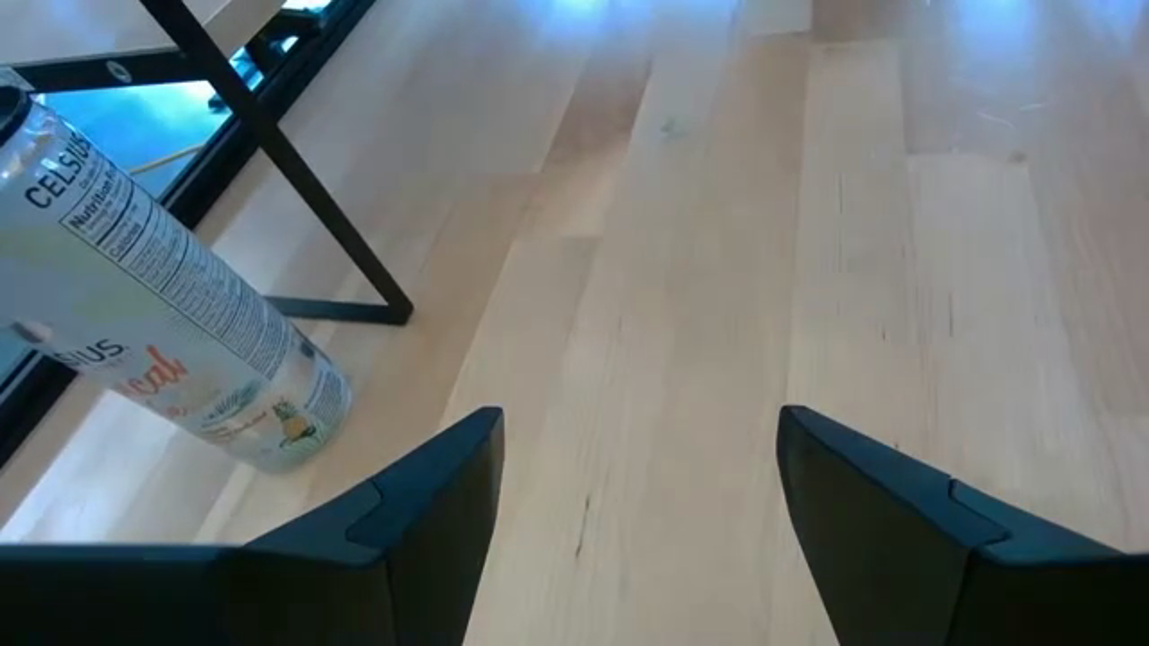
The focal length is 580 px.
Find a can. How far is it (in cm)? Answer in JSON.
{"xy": [126, 298], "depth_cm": 17.2}
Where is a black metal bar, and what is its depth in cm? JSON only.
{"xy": [377, 271], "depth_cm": 26.3}
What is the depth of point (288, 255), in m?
0.342
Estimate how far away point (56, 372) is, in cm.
31.7
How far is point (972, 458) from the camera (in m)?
0.190
